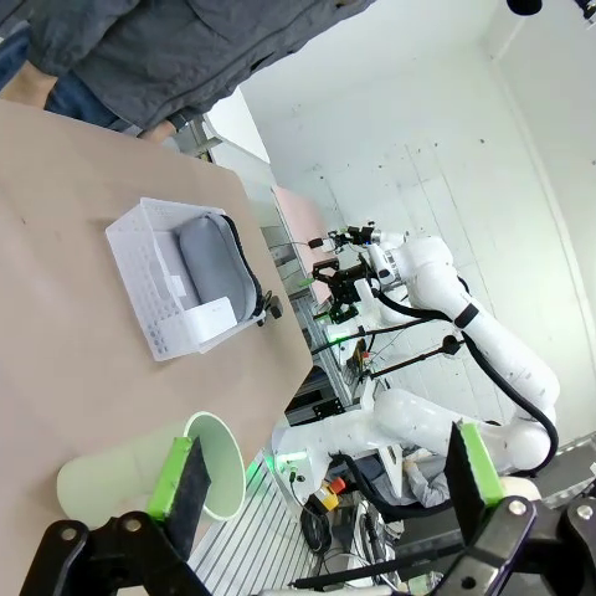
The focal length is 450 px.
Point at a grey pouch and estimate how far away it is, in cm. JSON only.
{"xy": [205, 255], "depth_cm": 73.5}
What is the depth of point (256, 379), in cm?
85.7
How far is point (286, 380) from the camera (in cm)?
100.6
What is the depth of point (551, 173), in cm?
266.3
